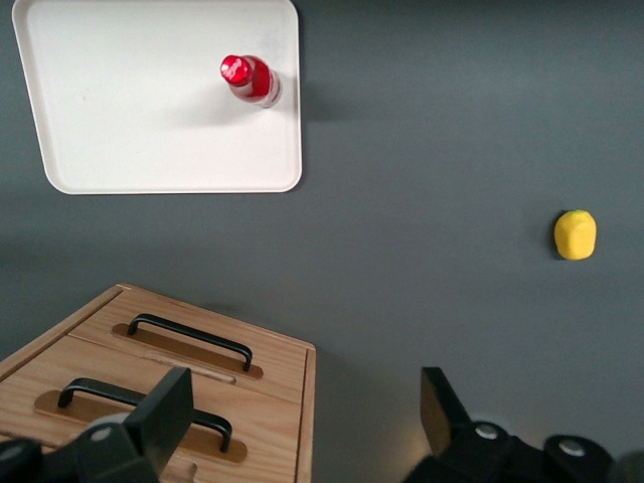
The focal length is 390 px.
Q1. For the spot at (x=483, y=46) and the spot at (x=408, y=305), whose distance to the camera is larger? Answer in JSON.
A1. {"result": "spot at (x=408, y=305)"}

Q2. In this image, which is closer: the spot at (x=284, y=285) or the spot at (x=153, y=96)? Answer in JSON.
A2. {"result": "spot at (x=153, y=96)"}

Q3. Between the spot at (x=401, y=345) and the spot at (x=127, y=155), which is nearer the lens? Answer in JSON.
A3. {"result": "spot at (x=127, y=155)"}

